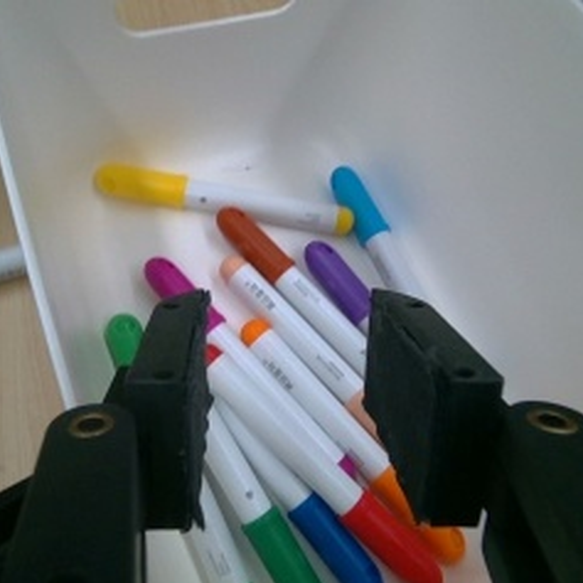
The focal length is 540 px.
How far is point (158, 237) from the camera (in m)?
0.280
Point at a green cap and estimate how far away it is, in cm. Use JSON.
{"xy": [271, 535], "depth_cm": 21.1}
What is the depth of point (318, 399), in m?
0.236
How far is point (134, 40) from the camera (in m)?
0.225
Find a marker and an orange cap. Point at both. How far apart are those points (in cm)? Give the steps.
Marker: at (134, 183), depth ≈ 27.6 cm
Orange cap: at (252, 242), depth ≈ 26.4 cm
Gap in the image plane ≈ 6.8 cm
Depth gap = 27.6 - 26.4 = 1.2 cm
Distance = √(gap in the image plane² + depth gap²) = √(6.8² + 1.2²) = 6.9 cm
